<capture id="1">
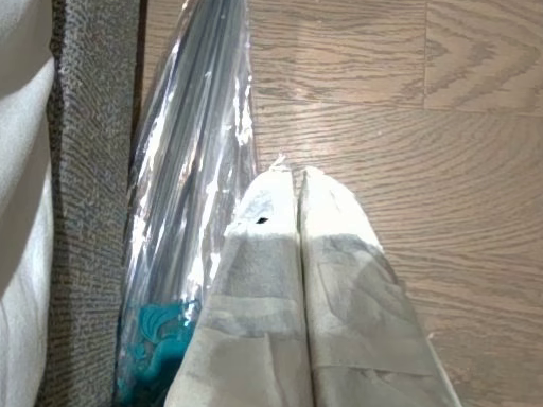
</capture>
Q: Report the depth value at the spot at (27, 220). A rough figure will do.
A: From the viewpoint of this photo, the spot at (27, 220) is 10 inches away.
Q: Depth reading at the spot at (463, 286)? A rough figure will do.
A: From the viewpoint of this photo, the spot at (463, 286) is 25 inches away.
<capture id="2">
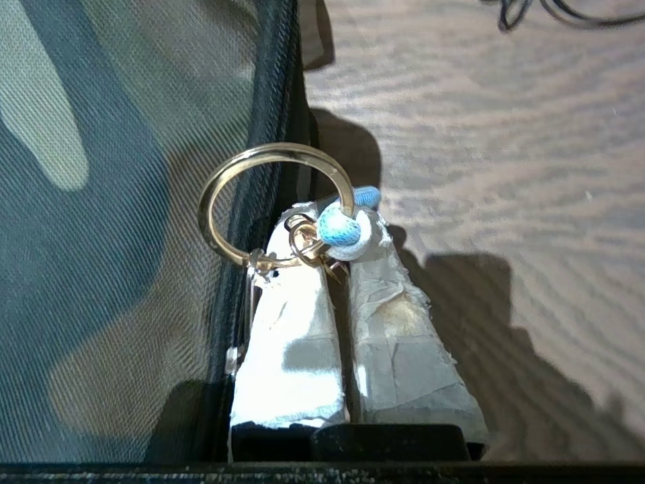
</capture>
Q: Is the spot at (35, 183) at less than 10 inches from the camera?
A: Yes
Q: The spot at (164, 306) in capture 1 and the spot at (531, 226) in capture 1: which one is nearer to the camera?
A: From the camera's viewpoint, the closer of the spot at (164, 306) in capture 1 and the spot at (531, 226) in capture 1 is the spot at (164, 306) in capture 1.
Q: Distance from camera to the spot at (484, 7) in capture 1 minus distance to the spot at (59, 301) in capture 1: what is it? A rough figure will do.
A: The depth of the spot at (484, 7) in capture 1 exceeds that of the spot at (59, 301) in capture 1 by 14 inches.
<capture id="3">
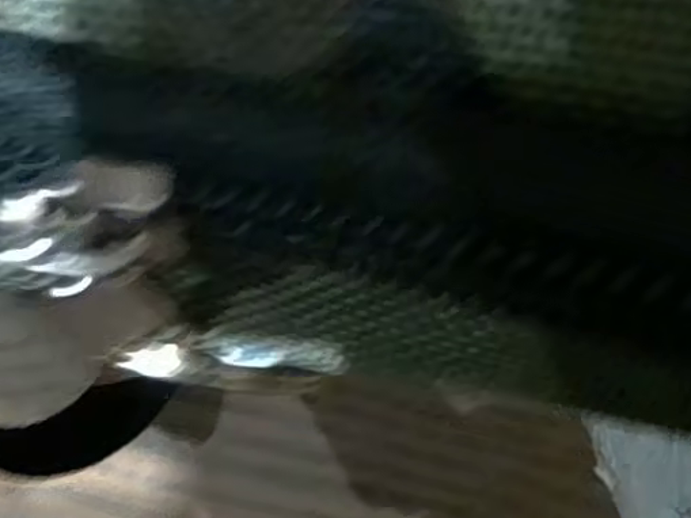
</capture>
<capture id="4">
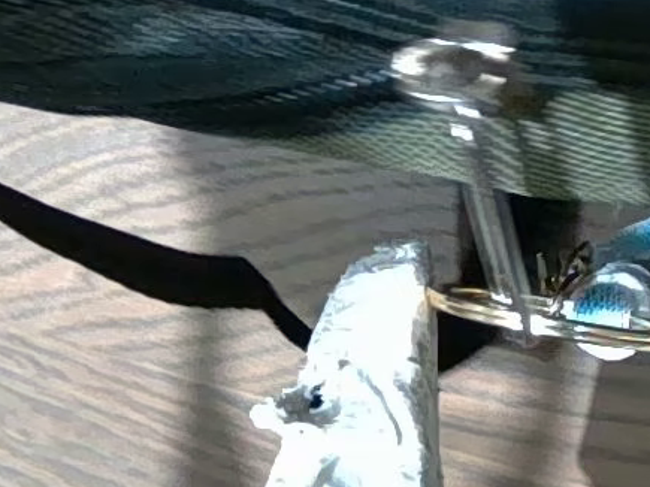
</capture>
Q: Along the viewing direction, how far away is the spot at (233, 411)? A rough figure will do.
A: The estimated depth of the spot at (233, 411) from the camera is 12 inches.
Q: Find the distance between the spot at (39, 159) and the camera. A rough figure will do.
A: The z-distance from the camera to the spot at (39, 159) is 13 inches.
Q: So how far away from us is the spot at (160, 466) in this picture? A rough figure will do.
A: The estimated depth of the spot at (160, 466) from the camera is 13 inches.
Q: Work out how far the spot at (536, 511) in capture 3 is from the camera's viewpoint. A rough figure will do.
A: The camera sees the spot at (536, 511) in capture 3 at a depth of 9 inches.
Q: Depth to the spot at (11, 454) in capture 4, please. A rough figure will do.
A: Looking through the camera, the spot at (11, 454) in capture 4 is about 14 inches away.
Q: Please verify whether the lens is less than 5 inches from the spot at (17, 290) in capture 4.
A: No
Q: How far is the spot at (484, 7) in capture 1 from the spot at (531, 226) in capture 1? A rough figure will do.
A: Straight-line distance, the spot at (484, 7) in capture 1 to the spot at (531, 226) in capture 1: 8 inches.
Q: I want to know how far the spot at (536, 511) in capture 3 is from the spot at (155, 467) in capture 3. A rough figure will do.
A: The estimated distance from the spot at (155, 467) in capture 3 to the spot at (536, 511) in capture 3 is 4 inches.
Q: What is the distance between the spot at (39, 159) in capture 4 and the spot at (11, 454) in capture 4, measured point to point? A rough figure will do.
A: The distance separating the spot at (39, 159) in capture 4 and the spot at (11, 454) in capture 4 is roughly 4 inches.
